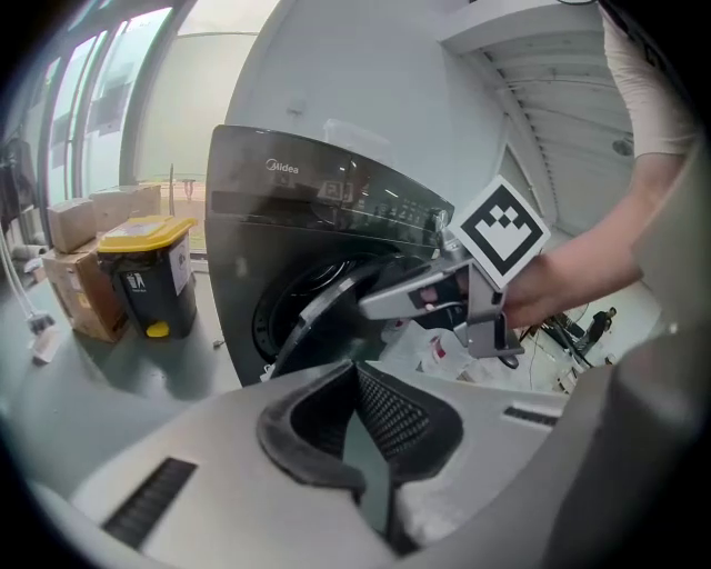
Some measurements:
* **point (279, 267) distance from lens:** 285 mm
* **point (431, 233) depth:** 425 mm
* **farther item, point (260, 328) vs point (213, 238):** Point (260, 328)
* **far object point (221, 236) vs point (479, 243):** Point (221, 236)
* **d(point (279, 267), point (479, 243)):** 291 mm
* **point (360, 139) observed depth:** 311 mm
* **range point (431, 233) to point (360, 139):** 295 mm
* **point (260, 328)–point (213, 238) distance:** 219 mm
